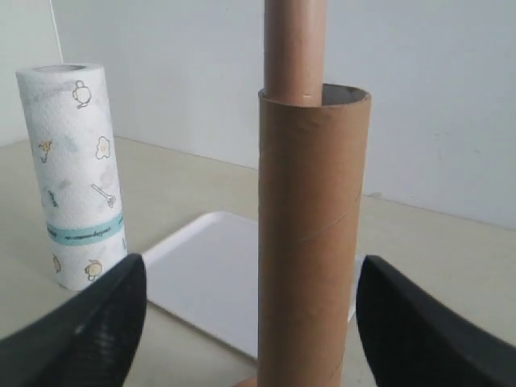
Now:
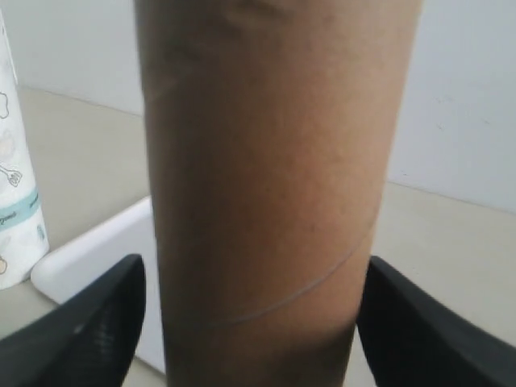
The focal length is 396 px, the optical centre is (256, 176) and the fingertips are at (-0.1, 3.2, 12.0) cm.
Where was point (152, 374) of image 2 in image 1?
[206, 339]
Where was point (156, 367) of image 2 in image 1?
[211, 334]
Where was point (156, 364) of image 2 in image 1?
[211, 332]
